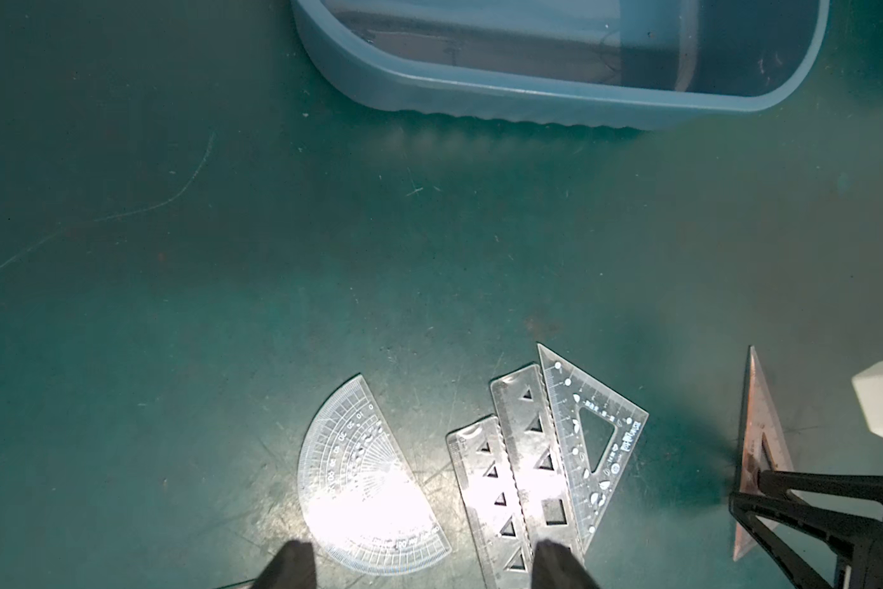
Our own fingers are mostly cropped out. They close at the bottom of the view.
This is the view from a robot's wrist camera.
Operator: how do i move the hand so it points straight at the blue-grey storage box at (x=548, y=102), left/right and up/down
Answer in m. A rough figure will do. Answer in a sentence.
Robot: Move 0.05 m to the right and 0.09 m up.
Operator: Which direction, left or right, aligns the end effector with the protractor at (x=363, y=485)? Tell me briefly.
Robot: Looks like left.
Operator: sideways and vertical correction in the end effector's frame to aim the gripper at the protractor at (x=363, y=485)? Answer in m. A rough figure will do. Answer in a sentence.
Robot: To line the gripper up with the protractor at (x=363, y=485) in its own frame, it should move 0.03 m to the left and 0.08 m down.
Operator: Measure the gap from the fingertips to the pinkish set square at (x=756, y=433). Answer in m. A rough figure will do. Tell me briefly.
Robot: 0.30 m from the fingertips.
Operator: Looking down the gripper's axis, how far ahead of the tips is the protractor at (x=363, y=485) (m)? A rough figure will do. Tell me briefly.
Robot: Close to 0.10 m.
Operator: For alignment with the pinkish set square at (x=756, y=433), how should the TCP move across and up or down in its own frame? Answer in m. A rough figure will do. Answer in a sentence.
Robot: Aligning the claw with the pinkish set square at (x=756, y=433) in gripper coordinates takes 0.22 m to the right and 0.10 m down.
